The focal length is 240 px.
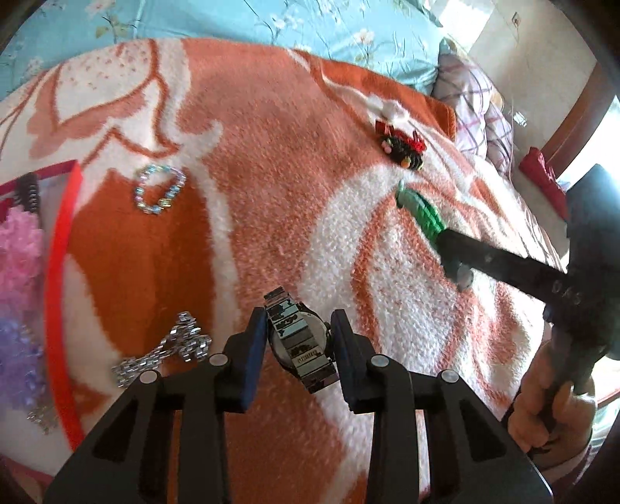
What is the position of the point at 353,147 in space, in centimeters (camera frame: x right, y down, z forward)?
(7.5, -14.5, 29.7)

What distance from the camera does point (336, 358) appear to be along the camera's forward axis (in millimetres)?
96

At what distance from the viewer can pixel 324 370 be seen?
0.100 m

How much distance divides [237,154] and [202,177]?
50 mm

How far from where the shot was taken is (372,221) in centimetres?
24.1

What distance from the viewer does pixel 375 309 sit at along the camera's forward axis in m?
0.183

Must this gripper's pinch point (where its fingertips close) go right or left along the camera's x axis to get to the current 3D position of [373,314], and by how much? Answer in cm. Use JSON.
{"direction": "right", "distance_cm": 6.0}

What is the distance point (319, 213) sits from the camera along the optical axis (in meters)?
0.229

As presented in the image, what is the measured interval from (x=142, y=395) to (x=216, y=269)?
0.444ft

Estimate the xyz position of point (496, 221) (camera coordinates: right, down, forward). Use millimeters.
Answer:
(391, -63, 348)

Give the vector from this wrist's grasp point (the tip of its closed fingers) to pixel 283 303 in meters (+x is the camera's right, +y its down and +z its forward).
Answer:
(-0.007, -0.009, -0.007)

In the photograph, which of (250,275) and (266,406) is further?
(250,275)

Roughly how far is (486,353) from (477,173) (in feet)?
1.558

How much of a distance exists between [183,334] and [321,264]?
125mm

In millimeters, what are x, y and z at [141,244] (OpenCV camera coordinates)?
(-139, -9, 179)

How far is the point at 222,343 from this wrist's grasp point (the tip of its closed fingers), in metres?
0.067

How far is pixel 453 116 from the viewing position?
52.0 cm

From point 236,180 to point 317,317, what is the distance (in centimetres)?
17.4

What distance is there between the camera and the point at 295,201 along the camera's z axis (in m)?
0.230

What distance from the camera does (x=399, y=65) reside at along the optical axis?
47.0 centimetres

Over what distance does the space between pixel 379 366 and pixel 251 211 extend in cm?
17.8

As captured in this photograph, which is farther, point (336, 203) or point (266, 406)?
point (336, 203)

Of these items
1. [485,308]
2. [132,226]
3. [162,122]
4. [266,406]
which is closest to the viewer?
[266,406]

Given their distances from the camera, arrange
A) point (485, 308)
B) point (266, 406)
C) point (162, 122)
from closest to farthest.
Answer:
point (266, 406) → point (485, 308) → point (162, 122)

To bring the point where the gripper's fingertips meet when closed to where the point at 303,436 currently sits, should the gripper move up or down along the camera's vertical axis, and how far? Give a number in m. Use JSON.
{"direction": "down", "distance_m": 0.081}

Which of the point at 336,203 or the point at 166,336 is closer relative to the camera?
the point at 166,336

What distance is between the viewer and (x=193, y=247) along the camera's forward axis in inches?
7.59
